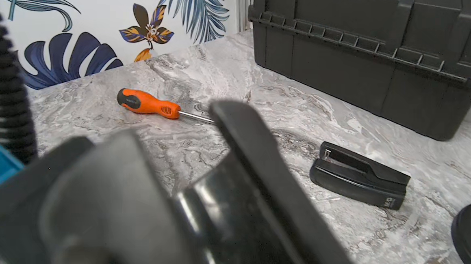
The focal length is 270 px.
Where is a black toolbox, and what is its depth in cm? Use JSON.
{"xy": [400, 41], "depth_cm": 37.5}
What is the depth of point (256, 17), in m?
0.548
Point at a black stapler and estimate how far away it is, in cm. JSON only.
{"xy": [343, 171], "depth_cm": 31.4}
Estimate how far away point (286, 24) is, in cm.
50.7
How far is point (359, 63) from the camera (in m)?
0.434
